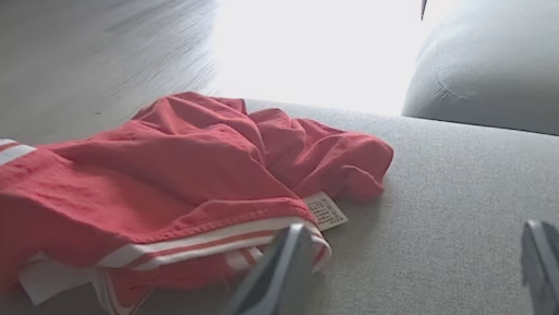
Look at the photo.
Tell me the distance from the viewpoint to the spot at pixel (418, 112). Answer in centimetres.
Approx. 68.1 centimetres
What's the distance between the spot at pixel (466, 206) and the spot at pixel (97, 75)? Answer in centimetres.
Approx. 135.7 centimetres
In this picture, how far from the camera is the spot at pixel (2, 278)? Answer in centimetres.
Approx. 27.2 centimetres
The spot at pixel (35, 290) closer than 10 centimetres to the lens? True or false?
False
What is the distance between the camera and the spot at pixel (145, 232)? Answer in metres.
Approx. 0.265 metres
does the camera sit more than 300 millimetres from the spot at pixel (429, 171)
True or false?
True
